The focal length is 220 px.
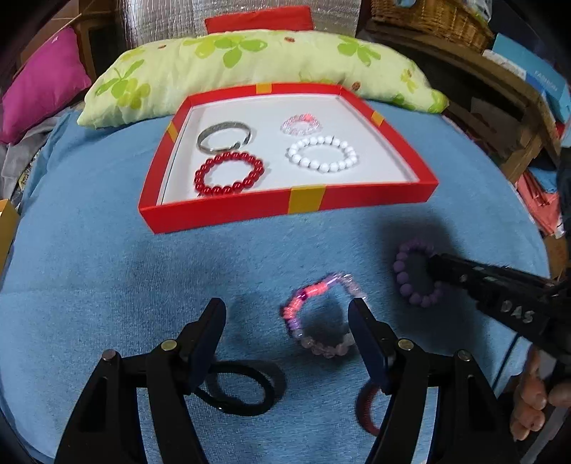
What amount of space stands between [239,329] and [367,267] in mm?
97

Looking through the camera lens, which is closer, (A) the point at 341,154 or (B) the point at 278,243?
(B) the point at 278,243

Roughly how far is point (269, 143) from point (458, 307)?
0.800ft

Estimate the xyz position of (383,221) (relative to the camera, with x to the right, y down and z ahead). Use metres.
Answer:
(0.084, -0.020, 0.174)

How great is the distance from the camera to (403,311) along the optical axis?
0.438ft

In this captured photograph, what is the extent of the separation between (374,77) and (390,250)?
14.02 inches

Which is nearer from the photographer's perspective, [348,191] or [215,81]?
[348,191]

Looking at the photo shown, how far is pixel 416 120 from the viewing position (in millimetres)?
333

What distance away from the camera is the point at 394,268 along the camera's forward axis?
149mm

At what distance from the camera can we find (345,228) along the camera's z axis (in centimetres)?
16.7

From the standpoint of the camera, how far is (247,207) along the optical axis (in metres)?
0.155

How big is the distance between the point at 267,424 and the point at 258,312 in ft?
0.237

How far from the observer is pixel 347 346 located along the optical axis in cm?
12.1

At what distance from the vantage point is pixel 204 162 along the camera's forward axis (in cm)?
20.3

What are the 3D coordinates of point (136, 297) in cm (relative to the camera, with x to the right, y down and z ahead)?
(-10.8, 3.8, 12.9)

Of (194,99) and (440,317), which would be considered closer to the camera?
(440,317)

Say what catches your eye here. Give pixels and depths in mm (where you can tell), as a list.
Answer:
- white bead bracelet (321,154)
- red coiled tie (365,407)
- green leaf-print pillow (250,60): 255 mm
- red box lid (250,208): 156 mm
- red bead bracelet (228,174)
- magenta cushion (43,85)

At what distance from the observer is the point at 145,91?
23.5cm
